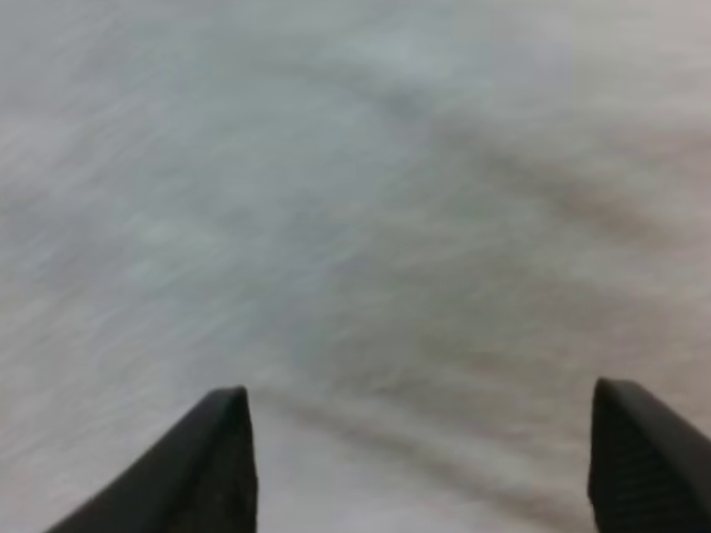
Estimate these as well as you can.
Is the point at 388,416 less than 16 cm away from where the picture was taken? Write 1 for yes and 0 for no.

0

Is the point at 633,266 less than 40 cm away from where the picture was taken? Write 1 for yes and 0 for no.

1

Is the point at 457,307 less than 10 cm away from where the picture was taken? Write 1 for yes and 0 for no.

0

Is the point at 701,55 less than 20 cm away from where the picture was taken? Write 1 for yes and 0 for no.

0

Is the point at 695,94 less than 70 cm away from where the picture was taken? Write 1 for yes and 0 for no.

1

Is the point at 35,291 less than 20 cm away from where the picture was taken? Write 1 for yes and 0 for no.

0

